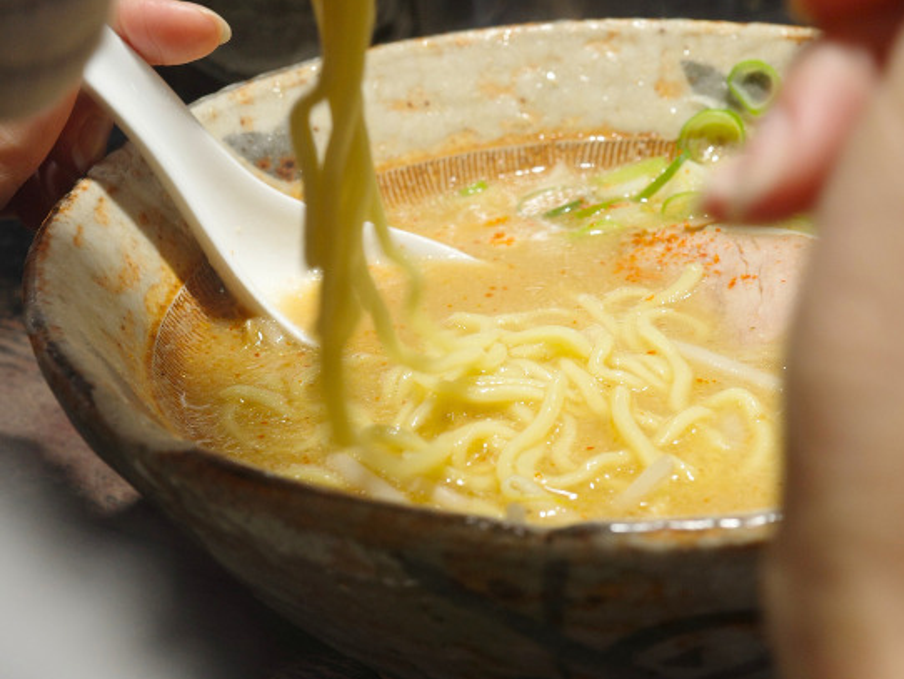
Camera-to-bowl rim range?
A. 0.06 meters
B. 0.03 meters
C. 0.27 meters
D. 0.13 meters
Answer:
C.
